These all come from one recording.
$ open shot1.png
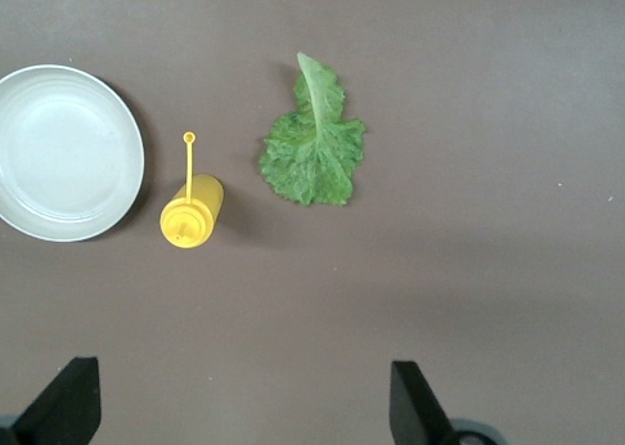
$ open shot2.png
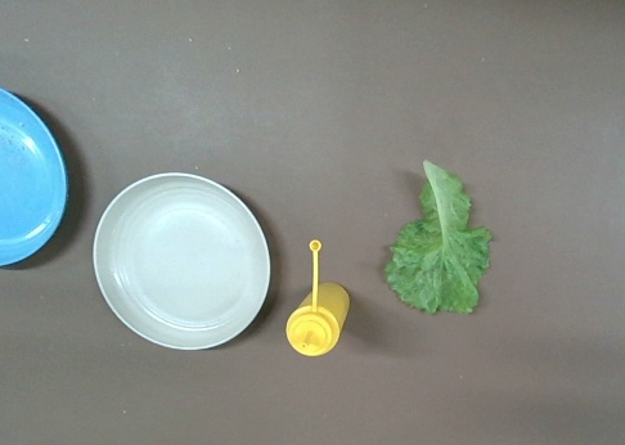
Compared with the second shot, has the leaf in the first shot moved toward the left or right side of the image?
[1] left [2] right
1
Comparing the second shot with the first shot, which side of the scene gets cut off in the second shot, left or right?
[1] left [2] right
2
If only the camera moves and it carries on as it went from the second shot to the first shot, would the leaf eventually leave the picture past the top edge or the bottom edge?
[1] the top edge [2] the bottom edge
1
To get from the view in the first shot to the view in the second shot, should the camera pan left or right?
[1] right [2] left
2
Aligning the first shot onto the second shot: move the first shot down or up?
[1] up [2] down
2
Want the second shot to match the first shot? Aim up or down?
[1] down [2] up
1
